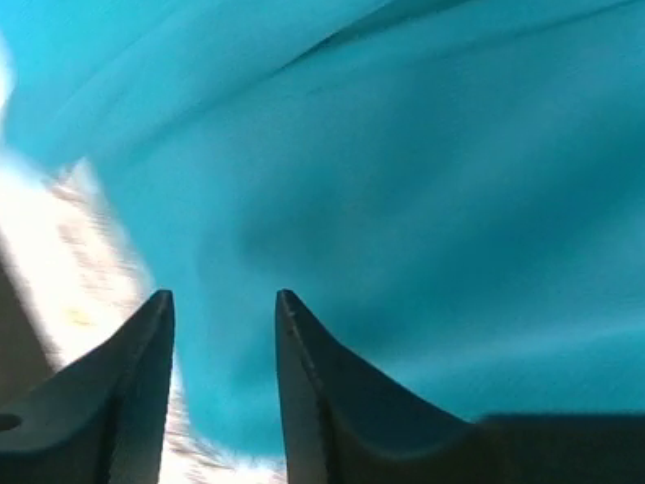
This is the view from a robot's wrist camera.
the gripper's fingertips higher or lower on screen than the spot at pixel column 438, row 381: higher
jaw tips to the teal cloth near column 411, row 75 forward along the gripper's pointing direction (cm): 3.8
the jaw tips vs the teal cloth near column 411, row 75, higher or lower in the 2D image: lower
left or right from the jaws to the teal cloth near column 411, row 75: right
